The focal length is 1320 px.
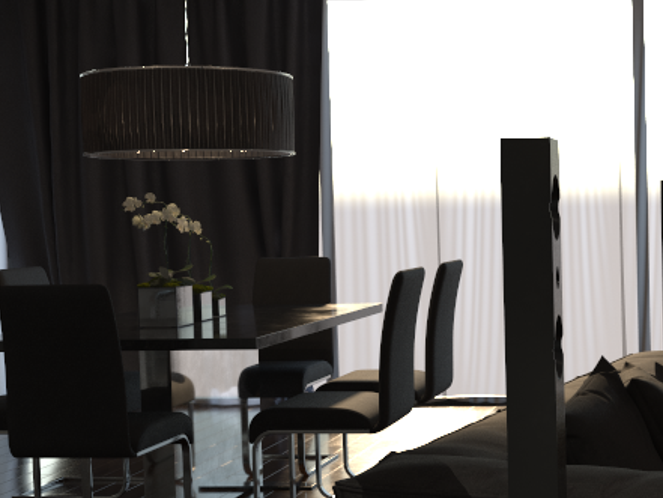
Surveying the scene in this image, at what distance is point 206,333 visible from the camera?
15.8ft

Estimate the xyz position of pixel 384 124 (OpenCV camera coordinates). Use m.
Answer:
(0.32, -0.74, 7.99)

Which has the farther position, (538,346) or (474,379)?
(474,379)

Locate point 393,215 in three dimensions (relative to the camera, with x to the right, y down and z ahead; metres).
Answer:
(0.37, -0.20, 8.03)

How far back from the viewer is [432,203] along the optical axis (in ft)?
26.1

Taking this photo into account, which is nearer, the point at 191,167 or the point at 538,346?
the point at 538,346

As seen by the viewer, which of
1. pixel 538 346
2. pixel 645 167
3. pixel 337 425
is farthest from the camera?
pixel 645 167

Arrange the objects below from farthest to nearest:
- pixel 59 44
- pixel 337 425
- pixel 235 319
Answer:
pixel 59 44 > pixel 235 319 > pixel 337 425

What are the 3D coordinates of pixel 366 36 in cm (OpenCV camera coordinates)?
(21, -126, 802)

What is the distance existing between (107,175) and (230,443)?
2986mm

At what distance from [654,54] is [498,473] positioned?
5691 millimetres

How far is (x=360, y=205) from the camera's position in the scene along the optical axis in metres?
8.02

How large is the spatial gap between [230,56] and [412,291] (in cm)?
351

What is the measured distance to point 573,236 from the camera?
25.5 feet

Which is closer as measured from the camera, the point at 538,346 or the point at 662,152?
the point at 538,346

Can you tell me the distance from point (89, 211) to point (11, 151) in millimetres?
665

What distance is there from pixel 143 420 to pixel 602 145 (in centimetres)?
399

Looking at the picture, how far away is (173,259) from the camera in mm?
8113

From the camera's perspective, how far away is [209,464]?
535 cm

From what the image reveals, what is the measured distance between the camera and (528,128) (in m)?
7.85

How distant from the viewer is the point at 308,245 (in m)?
8.02

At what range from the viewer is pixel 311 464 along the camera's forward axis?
249 inches

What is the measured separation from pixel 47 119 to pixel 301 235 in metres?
1.63
